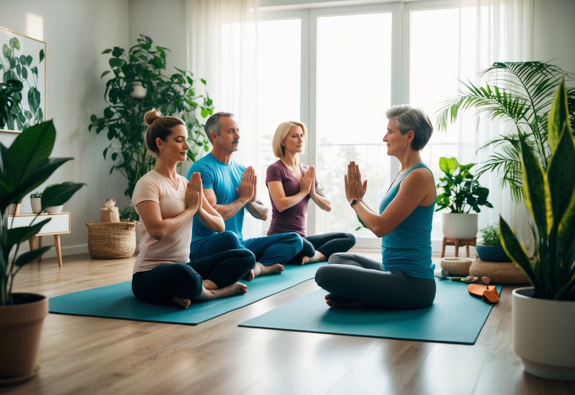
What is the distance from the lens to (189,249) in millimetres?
3188

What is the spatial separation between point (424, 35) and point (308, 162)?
167cm

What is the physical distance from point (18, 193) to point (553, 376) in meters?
1.66

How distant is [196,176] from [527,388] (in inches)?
71.1

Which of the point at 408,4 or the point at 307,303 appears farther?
the point at 408,4

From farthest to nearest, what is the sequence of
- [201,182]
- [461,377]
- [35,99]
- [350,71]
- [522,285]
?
[350,71], [35,99], [522,285], [201,182], [461,377]

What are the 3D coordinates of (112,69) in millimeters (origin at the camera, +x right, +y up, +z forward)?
(-1780, 1301, 5758)

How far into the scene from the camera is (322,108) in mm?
5844

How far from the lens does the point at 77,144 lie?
17.7 ft

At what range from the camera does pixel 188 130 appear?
551 centimetres

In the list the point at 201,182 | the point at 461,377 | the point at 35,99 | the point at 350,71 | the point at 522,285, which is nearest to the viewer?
the point at 461,377

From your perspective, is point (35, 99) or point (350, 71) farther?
point (350, 71)

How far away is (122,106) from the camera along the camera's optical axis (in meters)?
5.55

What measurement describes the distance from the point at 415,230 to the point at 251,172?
152cm

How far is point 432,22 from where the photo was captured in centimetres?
552

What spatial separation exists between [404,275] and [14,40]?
12.3ft

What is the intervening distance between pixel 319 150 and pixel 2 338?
14.6 ft

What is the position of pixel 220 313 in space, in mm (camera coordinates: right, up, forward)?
(-310, -536, 2635)

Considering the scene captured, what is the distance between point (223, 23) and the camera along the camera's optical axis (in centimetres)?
582

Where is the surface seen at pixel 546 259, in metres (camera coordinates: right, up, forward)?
(0.77, -0.19, 1.69)

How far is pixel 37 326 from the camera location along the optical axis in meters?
1.71

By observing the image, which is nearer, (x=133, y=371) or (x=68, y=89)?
(x=133, y=371)

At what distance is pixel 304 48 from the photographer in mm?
5836
